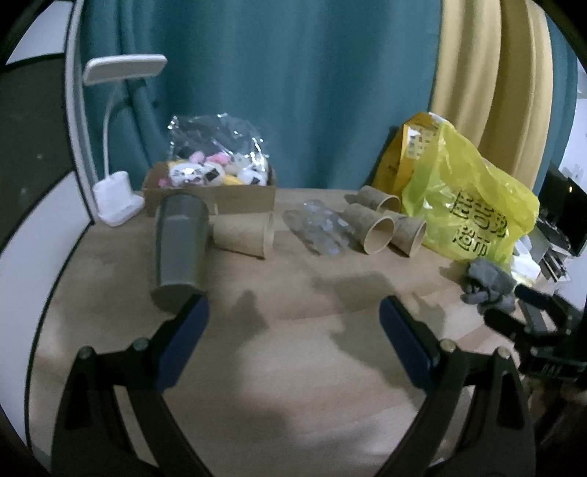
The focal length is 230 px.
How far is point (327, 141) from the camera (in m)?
0.492
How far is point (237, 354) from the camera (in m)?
0.225
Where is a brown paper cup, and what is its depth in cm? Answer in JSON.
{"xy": [369, 221], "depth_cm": 35.9}
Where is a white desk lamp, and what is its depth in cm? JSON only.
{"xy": [117, 202], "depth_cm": 36.0}
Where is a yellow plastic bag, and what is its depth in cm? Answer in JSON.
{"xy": [476, 209], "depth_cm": 36.4}
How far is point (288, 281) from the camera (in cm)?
31.9
